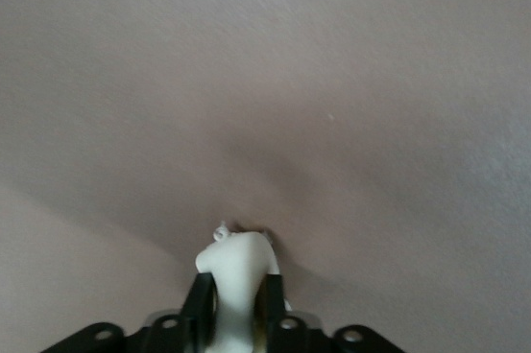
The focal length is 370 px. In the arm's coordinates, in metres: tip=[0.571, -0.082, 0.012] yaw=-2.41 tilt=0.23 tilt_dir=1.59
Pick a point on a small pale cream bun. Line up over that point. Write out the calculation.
Small pale cream bun: at (236, 306)
Spot straight below the gripper: (237, 310)
Offset right in the picture ≈ 0.003 m
Offset up in the picture ≈ 0.016 m
Picture right, in the arm's axes = (cos(yaw), sin(yaw)) = (cos(-2.41), sin(-2.41)) = (-0.744, -0.668)
Picture up, in the arm's axes = (-sin(yaw), cos(yaw)) = (0.668, -0.744)
Move = offset right * picture right + offset up * picture up = 0.003 * (-0.744, -0.668) + 0.016 * (0.668, -0.744) = (0.008, -0.014) m
Target = tip + move = (0.571, -0.082) + (0.008, -0.014) = (0.579, -0.096) m
Distance to move = sqrt(0.008^2 + (-0.014)^2) = 0.016 m
Lined up already (within 0.02 m)? 0.016 < 0.02, so yes
